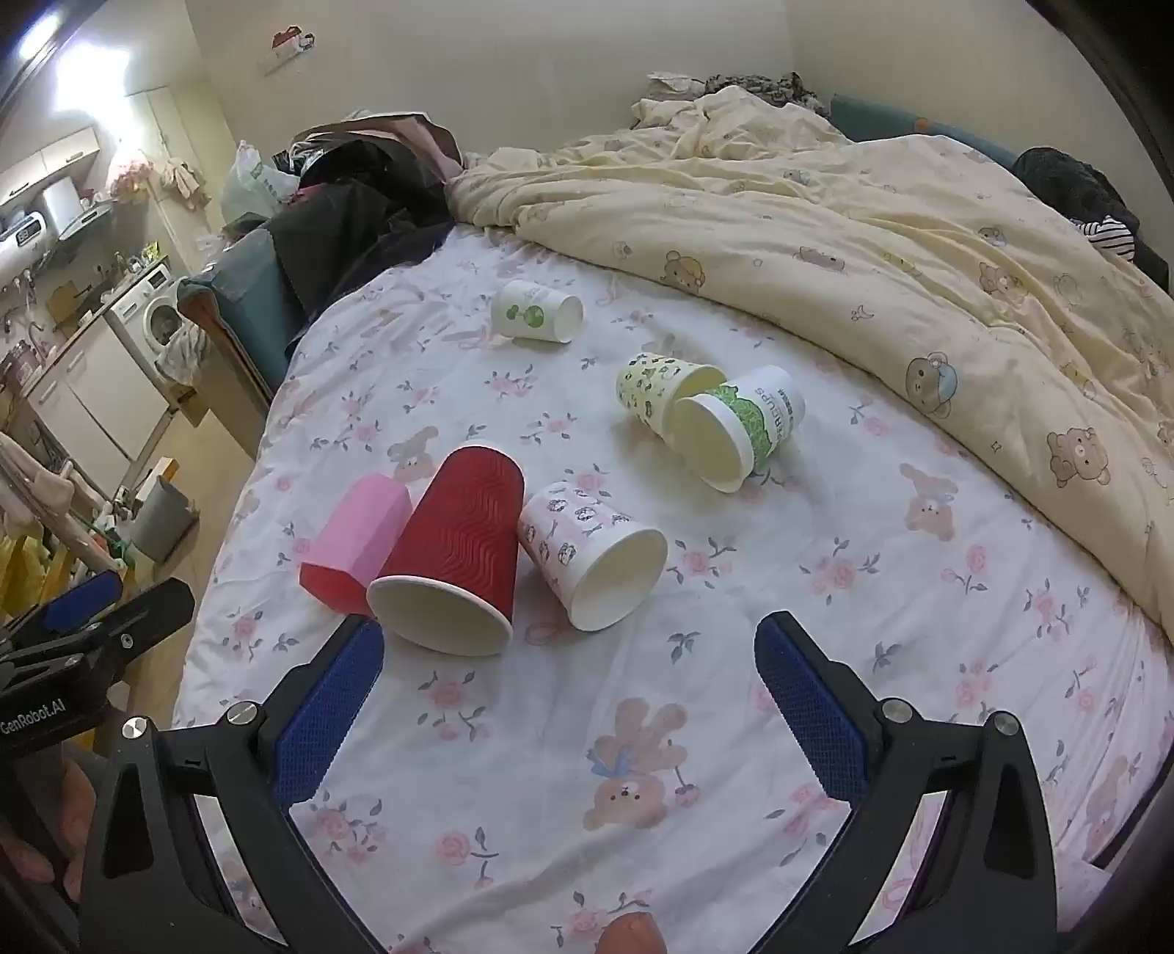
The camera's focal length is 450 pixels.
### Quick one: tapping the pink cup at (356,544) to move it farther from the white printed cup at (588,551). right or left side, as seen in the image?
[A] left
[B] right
B

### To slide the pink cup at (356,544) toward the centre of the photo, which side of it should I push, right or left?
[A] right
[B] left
B

